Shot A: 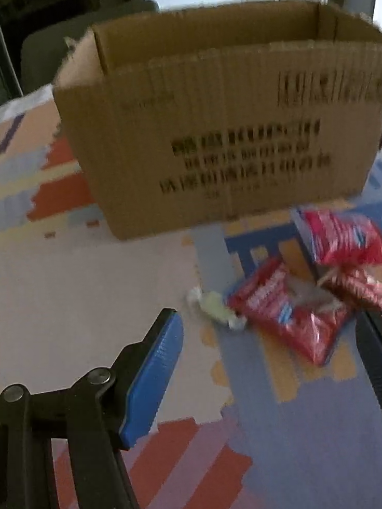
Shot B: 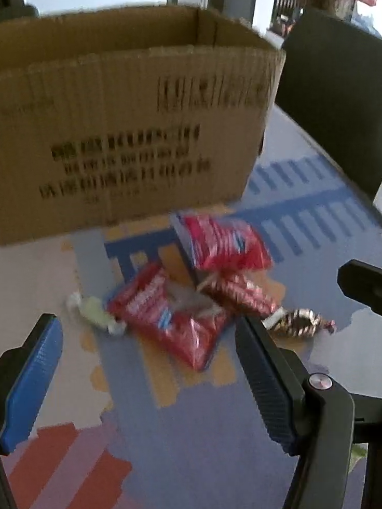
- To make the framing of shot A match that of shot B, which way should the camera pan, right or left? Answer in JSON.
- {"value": "right"}
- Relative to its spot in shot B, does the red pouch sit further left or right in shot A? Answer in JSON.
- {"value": "right"}
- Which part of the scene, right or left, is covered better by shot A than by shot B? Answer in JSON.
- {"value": "left"}
